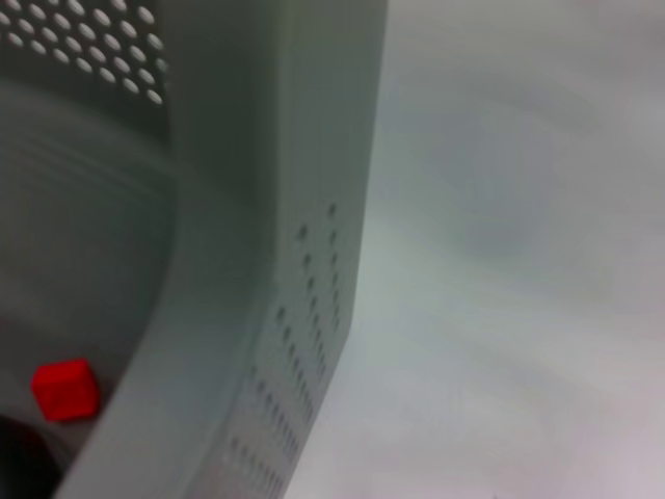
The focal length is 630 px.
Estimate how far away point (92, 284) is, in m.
0.226
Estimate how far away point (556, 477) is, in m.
0.198
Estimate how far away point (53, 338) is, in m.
0.218
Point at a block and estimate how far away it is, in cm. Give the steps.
Location: (65, 388)
Opposite edges: (61, 362), (71, 423)
Apparent size = √((71 − 61)² + (423 − 362)²) = 62 px
Physical size ≈ 2.0 cm
Distance = focal length × physical size / apparent size = 630 × 2.0 / 62 = 20.3 cm
